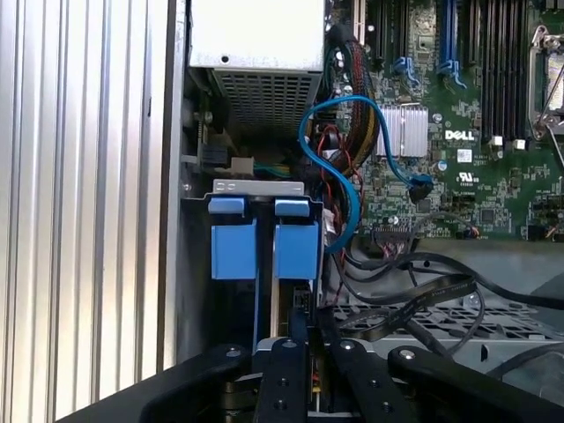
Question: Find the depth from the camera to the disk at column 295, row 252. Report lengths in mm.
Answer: 168

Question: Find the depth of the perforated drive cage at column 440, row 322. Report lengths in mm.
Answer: 265

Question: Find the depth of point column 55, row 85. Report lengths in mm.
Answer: 312

